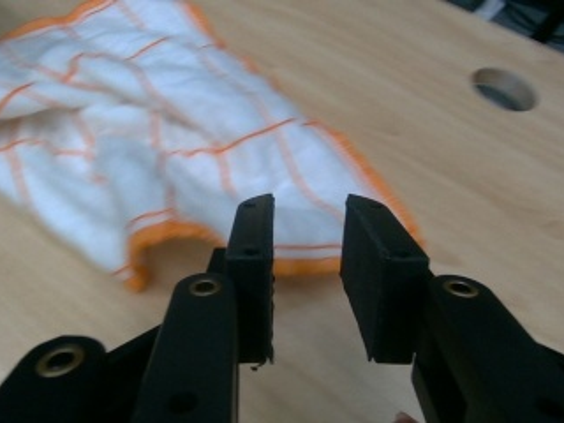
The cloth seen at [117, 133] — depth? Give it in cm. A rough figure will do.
20
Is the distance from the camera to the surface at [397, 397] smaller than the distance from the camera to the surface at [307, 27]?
Yes
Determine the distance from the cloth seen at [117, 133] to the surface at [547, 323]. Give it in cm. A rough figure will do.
24
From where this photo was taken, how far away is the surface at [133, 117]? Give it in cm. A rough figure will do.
20
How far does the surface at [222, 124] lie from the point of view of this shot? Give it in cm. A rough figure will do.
20
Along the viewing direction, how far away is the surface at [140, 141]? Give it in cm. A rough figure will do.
20
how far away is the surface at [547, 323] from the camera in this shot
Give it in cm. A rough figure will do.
19
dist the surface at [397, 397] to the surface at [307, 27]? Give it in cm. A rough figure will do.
27
